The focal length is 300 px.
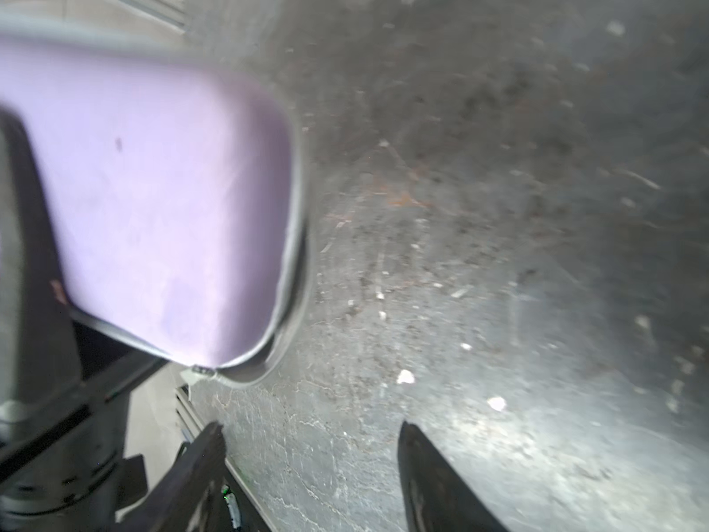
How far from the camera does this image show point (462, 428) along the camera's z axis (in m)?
0.171

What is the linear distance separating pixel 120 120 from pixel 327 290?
0.193 meters

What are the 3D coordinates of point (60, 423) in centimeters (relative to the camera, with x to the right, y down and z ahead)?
(-10.0, 5.0, 8.9)

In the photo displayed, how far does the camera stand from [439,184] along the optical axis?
177 mm

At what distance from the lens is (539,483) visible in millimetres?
148

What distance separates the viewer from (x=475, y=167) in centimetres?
16.4

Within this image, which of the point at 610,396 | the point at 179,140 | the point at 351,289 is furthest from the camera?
the point at 351,289

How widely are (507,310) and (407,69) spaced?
0.468 ft

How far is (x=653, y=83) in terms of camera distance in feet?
0.401

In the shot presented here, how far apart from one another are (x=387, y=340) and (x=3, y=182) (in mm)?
190

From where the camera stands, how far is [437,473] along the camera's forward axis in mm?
73

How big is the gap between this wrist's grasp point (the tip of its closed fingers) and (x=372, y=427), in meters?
0.135

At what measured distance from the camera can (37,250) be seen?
7.1 centimetres

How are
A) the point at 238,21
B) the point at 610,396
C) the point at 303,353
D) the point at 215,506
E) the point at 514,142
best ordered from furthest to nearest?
the point at 238,21 → the point at 303,353 → the point at 514,142 → the point at 610,396 → the point at 215,506

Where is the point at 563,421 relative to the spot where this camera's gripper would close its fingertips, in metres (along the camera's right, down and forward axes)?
(0.101, 0.011, 0.047)

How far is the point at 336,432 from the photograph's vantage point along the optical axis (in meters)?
0.240

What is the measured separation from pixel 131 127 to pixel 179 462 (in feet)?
0.253

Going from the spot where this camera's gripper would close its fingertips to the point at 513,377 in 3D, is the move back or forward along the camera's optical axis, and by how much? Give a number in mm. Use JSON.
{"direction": "forward", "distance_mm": 60}

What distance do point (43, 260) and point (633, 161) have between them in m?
0.200

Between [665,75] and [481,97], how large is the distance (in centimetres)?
6.2

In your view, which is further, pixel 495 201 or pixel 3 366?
pixel 495 201

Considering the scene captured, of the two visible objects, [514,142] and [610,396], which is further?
[514,142]

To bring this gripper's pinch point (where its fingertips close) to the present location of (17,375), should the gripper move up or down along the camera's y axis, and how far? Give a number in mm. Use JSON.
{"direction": "up", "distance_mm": 22}

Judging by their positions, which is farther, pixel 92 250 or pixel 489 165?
pixel 489 165

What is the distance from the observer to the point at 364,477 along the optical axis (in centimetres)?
22.1

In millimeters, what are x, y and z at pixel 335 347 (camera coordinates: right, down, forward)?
(-17, 61, 240)

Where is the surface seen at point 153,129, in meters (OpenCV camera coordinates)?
(-0.044, -0.028, 0.060)
